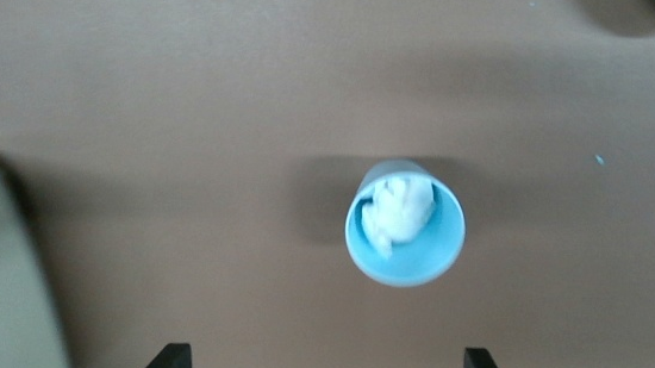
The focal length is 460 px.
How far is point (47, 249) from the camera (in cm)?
39.2
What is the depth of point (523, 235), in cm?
38.7
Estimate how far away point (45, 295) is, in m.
0.387
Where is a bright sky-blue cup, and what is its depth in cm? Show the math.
Pixel: (418, 261)
Edge pixels: (354, 201), (459, 253)
Apparent size = √((459 - 354)² + (253 - 201)²) = 117 px
Actual size ≈ 8.2 cm
Distance from the camera = focal length × actual size / apparent size = 460 × 8.2 / 117 = 32.2 cm
